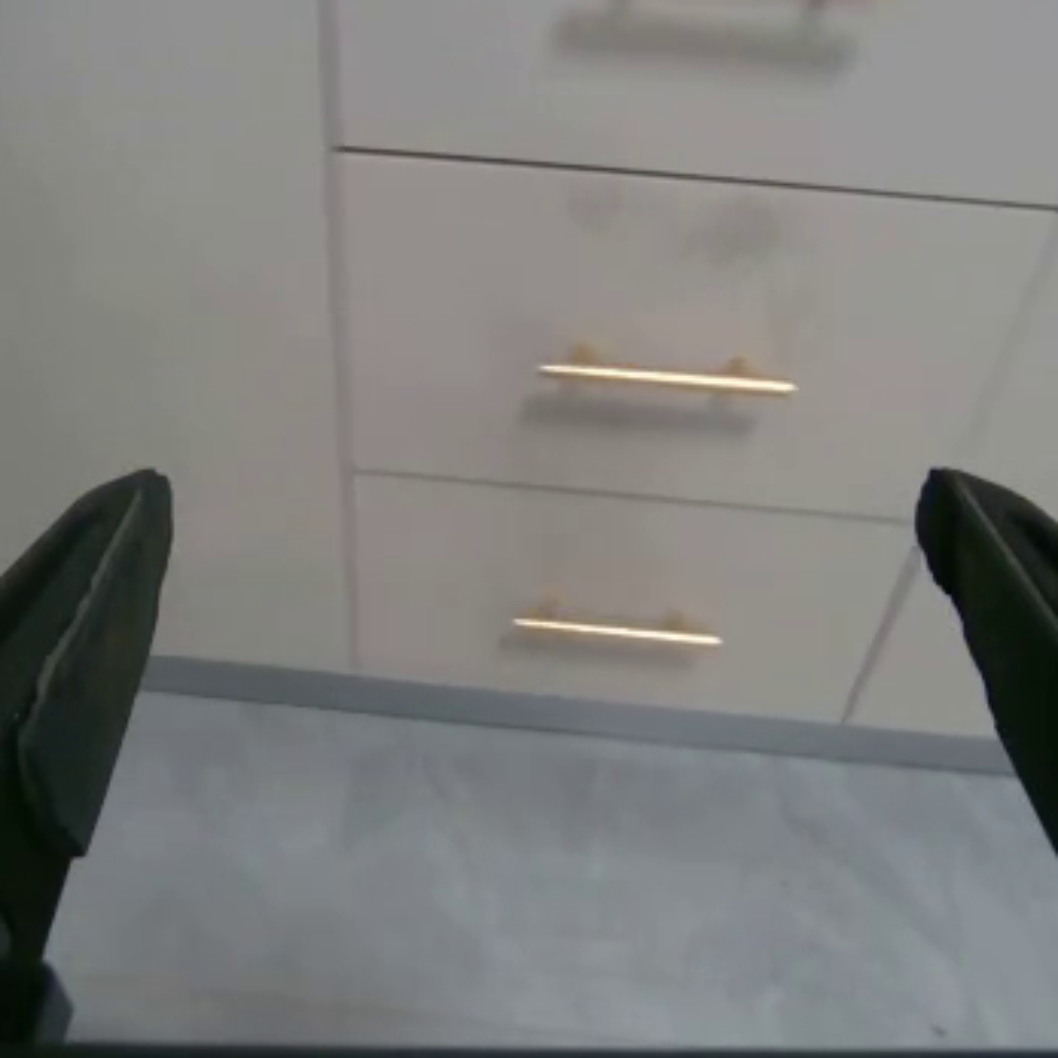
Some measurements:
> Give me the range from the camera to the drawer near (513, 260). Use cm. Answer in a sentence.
The estimated depth of the drawer near (513, 260) from the camera is 57.9 cm.
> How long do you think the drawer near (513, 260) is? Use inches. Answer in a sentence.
At full length, the drawer near (513, 260) measures close to 15.4 in.
